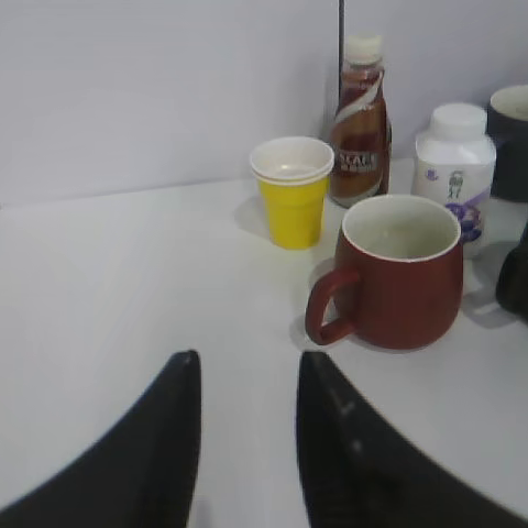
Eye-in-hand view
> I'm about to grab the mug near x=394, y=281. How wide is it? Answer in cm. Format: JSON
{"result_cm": 8.5}
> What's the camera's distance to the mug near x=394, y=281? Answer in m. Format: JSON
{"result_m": 0.346}
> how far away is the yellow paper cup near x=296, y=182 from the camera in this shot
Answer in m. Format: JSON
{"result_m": 0.439}
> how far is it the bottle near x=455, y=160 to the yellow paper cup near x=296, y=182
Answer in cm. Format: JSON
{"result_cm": 12.1}
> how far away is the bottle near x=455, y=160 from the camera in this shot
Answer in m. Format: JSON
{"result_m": 0.411}
